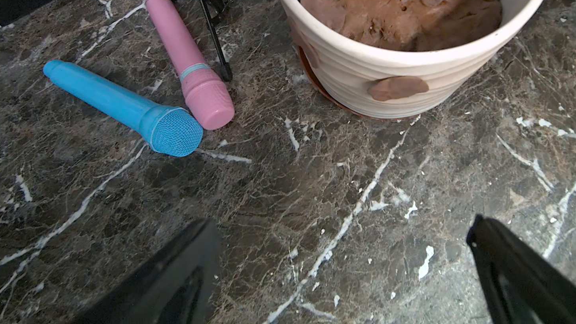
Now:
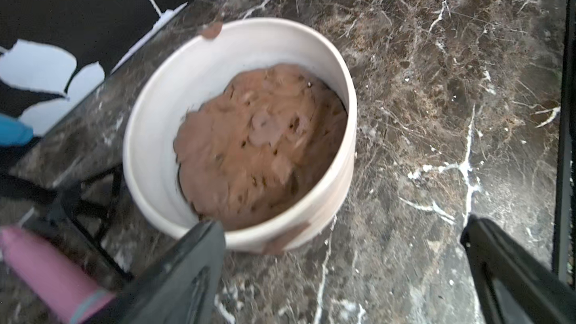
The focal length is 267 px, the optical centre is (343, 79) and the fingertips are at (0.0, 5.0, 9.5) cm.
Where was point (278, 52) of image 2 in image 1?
out of view
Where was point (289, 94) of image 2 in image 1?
out of view
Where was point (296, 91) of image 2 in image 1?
out of view
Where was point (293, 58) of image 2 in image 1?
out of view
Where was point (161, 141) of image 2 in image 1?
out of view
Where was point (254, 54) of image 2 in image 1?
out of view
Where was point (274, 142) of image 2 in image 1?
out of view
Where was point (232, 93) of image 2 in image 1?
out of view
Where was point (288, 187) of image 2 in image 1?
[406, 48]
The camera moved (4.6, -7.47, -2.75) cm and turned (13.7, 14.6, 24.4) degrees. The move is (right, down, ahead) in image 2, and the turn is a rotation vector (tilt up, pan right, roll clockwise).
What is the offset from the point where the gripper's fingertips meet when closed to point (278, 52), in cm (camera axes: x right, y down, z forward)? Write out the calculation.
Same point in image 1: out of view, so can't triangulate
Depth by eye ≈ 32.0 cm
Right of the camera = (x - centre x) · depth / focal length = (278 - 343) · 32.0 / 267 = -7.8 cm
Down from the camera = (y - centre y) · depth / focal length = (52 - 79) · 32.0 / 267 = -3.2 cm
From the fingertips = (right, down, depth) - fingertips = (-7.8, -3.2, 32.0) - (0.0, 5.0, 9.5) = (-7.8, -8.2, 22.5) cm
If I closed now, would that point be between the fingertips? no
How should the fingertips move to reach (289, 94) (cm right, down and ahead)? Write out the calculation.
Same point in image 1: out of view, so can't triangulate
Depth by eye ≈ 31.3 cm
Right of the camera ≈ -6.4 cm
Down from the camera ≈ 1.6 cm
From the fingertips = (right, down, depth) - fingertips = (-6.4, 1.6, 31.3) - (0.0, 5.0, 9.5) = (-6.4, -3.4, 21.8) cm
If I closed now, would that point be between the fingertips? no
